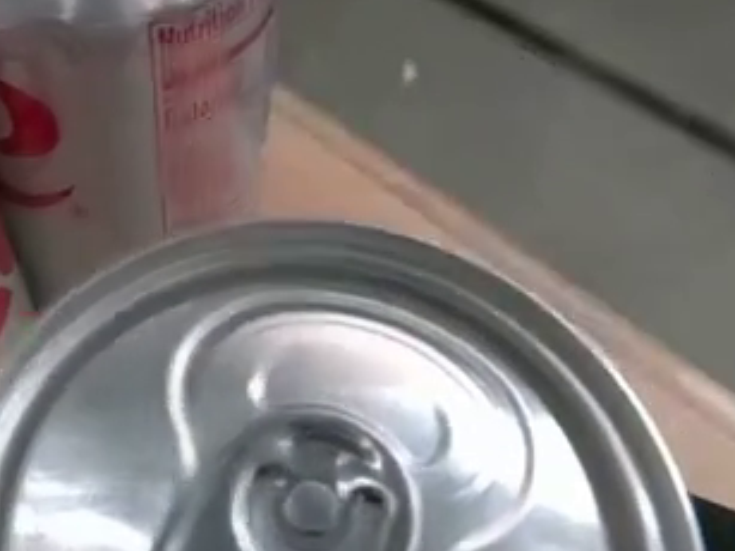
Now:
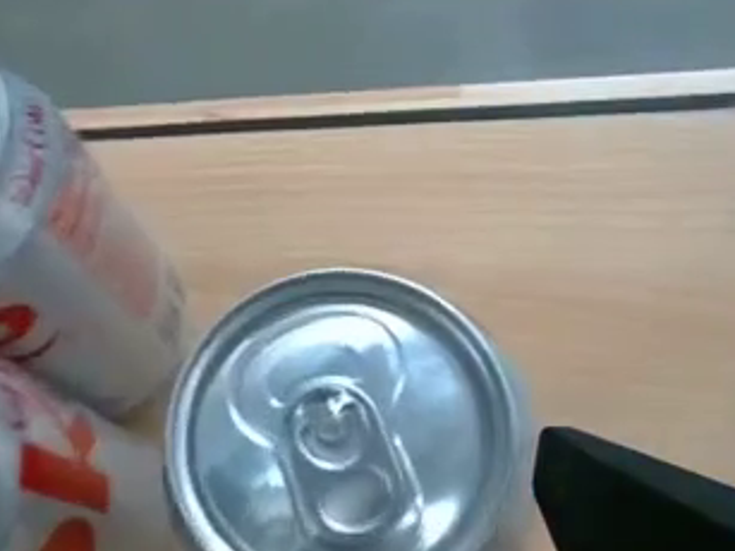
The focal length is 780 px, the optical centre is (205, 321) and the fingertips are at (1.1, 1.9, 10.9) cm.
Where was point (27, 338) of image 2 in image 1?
[29, 165]
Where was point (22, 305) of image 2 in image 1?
[52, 115]
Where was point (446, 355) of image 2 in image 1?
out of view
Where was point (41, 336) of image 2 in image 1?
[49, 181]
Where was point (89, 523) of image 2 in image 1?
out of view
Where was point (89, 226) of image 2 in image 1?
[208, 97]
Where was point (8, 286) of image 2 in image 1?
[52, 68]
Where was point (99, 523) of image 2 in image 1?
out of view
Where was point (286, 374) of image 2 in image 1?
[308, 369]
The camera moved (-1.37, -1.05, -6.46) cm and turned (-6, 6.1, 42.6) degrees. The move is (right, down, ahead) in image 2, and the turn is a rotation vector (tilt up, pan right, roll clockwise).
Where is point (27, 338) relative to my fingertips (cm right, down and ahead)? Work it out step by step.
Same point in image 1: (29, 165)
Lens distortion: small
With the camera's turn undone = (29, 165) rotated by (6, -6.1, -42.6) degrees = (-150, 280)
Disparity in x = -150 - 27 = -177 px
Pixels from centre = -150 - 205 = -355 px
Depth = (focal length * move right - pixels from centre * move ahead) / disparity = (780 * (-1.37) - (-355) * (-6.46)) / (-177) = (-1068.6 - 2293.3) / (-177) = -3361.9 / (-177) = 19.0 cm
Right of the camera = (x - centre x) * depth / focal length = (27 - 205) * 19.0 / 780 = -4.3 cm
Down from the camera = (y - centre y) * depth / focal length = (338 - 321) * 19.0 / 780 = 0.4 cm
From the fingertips = (right, down, depth) - fingertips = (-4.3, 0.4, 19.0) - (1.1, 1.9, 10.9) = (-5.4, -1.5, 8.1) cm
Between the fingers? no
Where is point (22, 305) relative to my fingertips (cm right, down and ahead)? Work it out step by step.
Same point in image 1: (52, 115)
Lens distortion: small
With the camera's turn undone = (52, 115) rotated by (6, -6.1, -42.6) degrees = (-170, 224)
Disparity in x = -170 - 22 = -192 px
Pixels from centre = -170 - 205 = -375 px
Depth = (focal length * move right - pixels from centre * move ahead) / disparity = (780 * (-1.37) - (-375) * (-6.46)) / (-192) = (-1068.6 - 2422.5) / (-192) = -3491.1 / (-192) = 18.2 cm
Right of the camera = (x - centre x) * depth / focal length = (22 - 205) * 18.2 / 780 = -4.3 cm
Down from the camera = (y - centre y) * depth / focal length = (305 - 321) * 18.2 / 780 = -0.4 cm
From the fingertips = (right, down, depth) - fingertips = (-4.3, -0.4, 18.2) - (1.1, 1.9, 10.9) = (-5.4, -2.3, 7.3) cm
Between the fingers? no
